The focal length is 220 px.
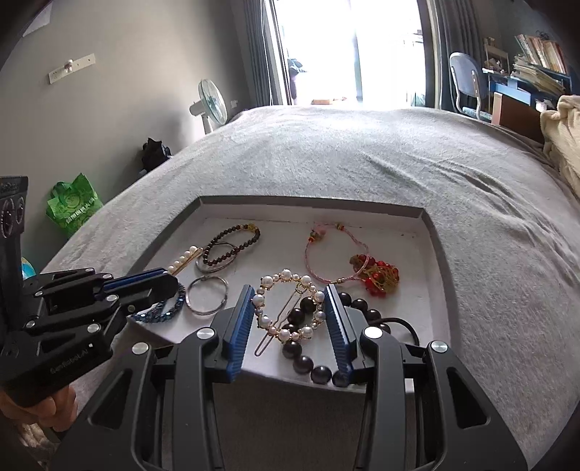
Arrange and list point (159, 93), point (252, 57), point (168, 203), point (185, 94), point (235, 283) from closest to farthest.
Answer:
point (235, 283) < point (168, 203) < point (159, 93) < point (185, 94) < point (252, 57)

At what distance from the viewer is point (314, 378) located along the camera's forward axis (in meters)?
0.129

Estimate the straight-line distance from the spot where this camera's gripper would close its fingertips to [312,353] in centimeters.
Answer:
5.9

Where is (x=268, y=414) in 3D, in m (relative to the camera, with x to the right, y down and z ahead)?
(-0.013, 0.123, 0.119)

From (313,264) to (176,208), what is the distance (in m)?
0.259

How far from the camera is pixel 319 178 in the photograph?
35.7cm

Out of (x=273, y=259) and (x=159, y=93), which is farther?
(x=159, y=93)

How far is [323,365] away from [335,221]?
0.531ft

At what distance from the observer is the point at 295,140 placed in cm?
51.9

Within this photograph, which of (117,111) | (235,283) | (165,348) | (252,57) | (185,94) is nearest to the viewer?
(165,348)

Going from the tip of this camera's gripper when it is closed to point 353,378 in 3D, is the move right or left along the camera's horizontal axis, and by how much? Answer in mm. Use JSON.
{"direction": "right", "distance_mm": 22}

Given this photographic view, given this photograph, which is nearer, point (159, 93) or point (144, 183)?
point (144, 183)

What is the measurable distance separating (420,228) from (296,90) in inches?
110.41

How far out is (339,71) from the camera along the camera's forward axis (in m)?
2.070

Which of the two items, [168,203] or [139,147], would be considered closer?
[168,203]

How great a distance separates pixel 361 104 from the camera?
2.110 metres

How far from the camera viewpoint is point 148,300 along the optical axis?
0.375ft

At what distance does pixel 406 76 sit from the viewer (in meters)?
1.671

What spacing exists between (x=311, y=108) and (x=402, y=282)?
836 millimetres

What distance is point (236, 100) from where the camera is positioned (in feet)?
6.728

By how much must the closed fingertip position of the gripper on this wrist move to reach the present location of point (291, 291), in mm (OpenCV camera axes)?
(3, 12, 71)

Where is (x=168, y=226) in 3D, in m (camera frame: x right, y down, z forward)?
(-0.145, -0.014, 0.245)

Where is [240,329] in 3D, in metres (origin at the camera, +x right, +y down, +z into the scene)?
(-0.019, 0.038, 0.085)

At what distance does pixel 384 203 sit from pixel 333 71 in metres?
2.761

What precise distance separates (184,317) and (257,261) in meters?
0.095

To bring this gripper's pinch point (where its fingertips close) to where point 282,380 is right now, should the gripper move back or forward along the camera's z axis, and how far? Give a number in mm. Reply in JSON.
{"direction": "back", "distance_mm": 20}

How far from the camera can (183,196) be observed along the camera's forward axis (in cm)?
37.3
